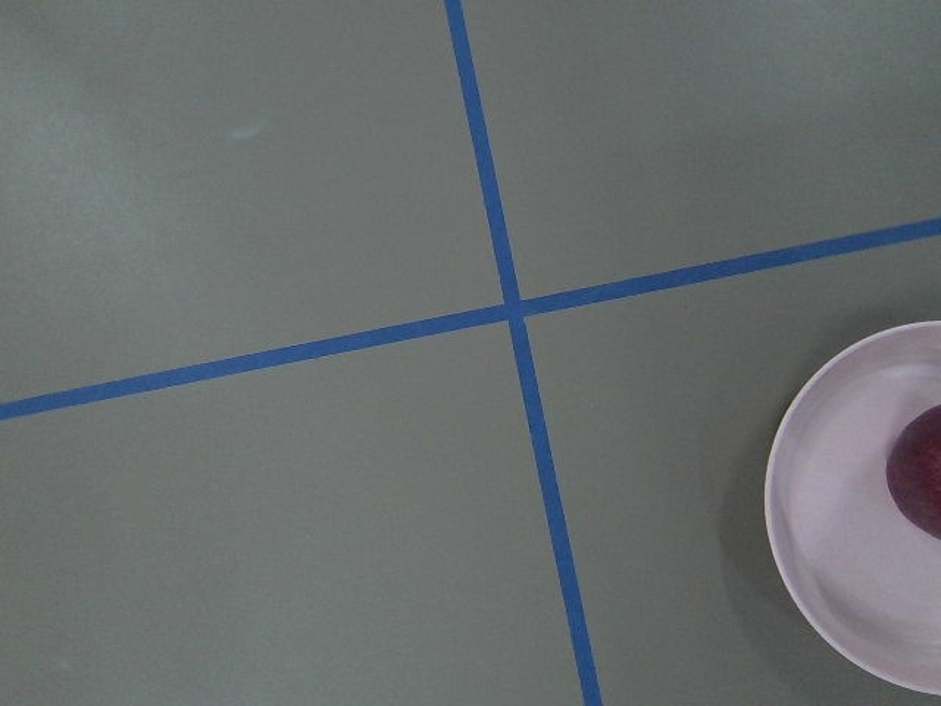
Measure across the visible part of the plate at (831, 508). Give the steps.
Real size: about 17.0 cm
Edge pixels: (852, 344), (852, 662)
Size in pixels = 662 - 344 = 318 px
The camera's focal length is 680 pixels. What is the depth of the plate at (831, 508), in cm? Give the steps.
Distance from the camera = focal length * real size / size in pixels = 680 * 17.0 / 318 = 36.4 cm
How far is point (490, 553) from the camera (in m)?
0.404
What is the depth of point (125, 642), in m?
0.411
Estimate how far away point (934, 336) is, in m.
0.377
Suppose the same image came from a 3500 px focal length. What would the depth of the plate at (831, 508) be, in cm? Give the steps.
Distance from the camera = focal length * real size / size in pixels = 3500 * 17.0 / 318 = 187.1 cm
